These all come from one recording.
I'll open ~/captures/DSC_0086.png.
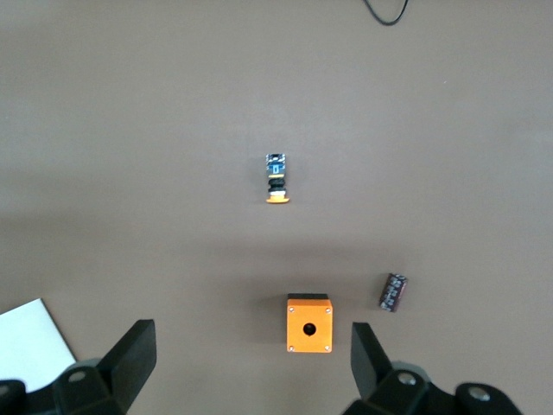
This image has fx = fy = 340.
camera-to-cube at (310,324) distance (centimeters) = 54.6
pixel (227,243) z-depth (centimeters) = 59.6
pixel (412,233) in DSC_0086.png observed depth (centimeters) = 58.2
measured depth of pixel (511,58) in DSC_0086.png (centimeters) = 55.1
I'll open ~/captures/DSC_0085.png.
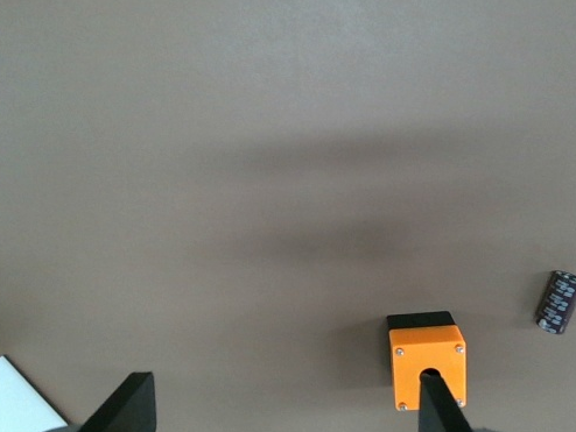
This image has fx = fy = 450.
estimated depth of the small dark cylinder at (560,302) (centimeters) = 44.6
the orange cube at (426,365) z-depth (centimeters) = 44.1
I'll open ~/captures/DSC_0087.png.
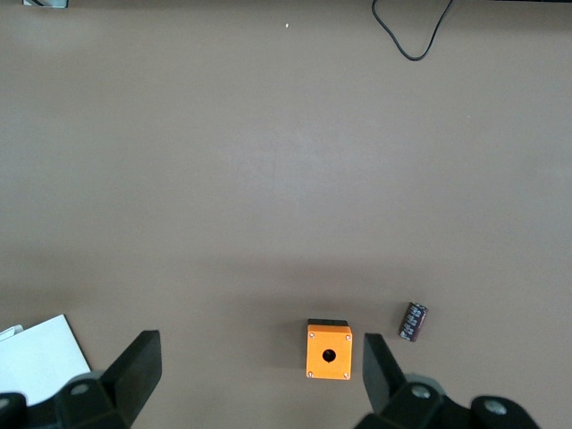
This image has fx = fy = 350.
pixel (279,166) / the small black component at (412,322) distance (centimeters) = 35.3
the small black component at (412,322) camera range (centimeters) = 58.9
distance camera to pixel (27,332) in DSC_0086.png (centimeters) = 56.1
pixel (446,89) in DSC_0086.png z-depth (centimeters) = 55.9
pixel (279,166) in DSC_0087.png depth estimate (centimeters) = 61.2
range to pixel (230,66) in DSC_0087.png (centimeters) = 60.9
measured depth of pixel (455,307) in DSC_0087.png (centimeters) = 60.8
